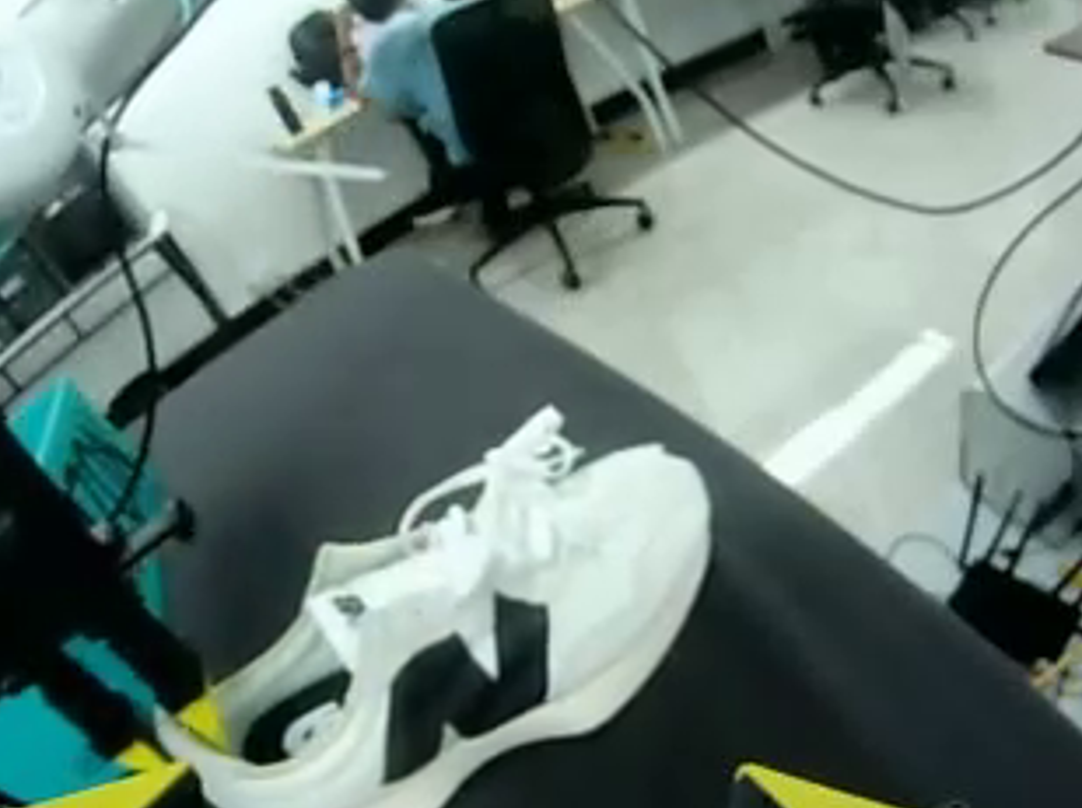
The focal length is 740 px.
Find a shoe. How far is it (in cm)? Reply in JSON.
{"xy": [456, 641], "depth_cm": 31.4}
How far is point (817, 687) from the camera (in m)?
0.301
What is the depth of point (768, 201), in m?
2.178
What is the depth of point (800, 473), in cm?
137.2
